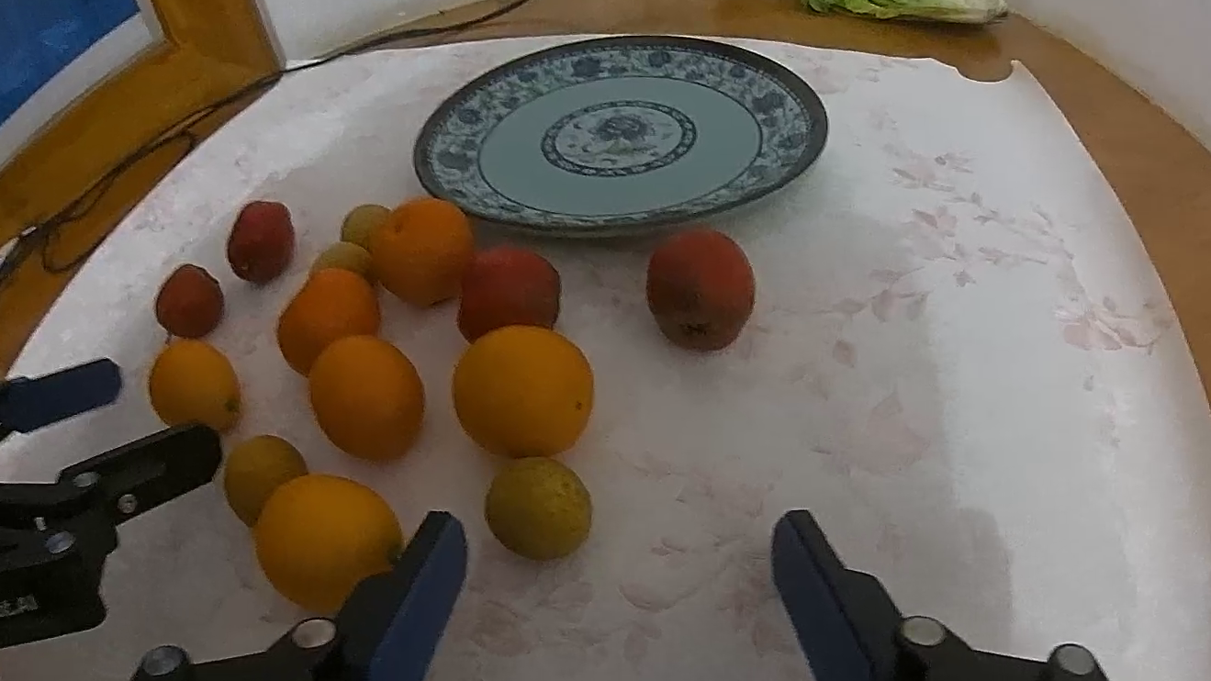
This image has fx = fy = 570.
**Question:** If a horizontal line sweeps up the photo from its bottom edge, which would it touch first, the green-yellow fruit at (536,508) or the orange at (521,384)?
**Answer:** The green-yellow fruit

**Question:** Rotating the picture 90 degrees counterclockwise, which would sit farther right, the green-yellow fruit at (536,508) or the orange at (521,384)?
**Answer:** The green-yellow fruit

